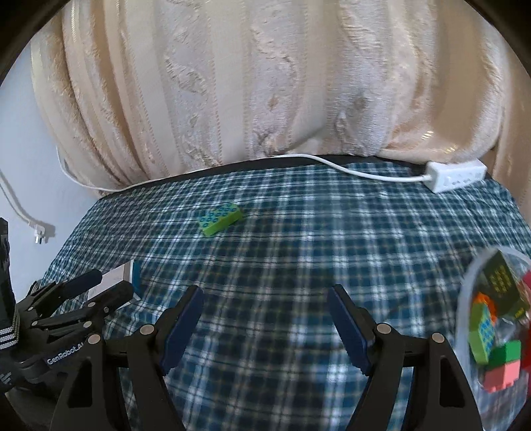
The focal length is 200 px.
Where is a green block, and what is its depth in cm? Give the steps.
Position in the image: (216, 220)
Opposite edges: (201, 228), (239, 208)
Span in pixels = sqrt((239 - 201)^2 + (228 - 208)^2) = 43 px
Actual span ≈ 6.0 cm
Depth = focal length * actual span / span in pixels = 200 * 6.0 / 43 = 27.9 cm
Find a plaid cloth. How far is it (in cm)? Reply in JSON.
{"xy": [264, 361], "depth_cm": 14.9}
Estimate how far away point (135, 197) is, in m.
0.451
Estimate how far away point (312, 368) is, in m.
0.136
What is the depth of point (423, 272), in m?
0.168
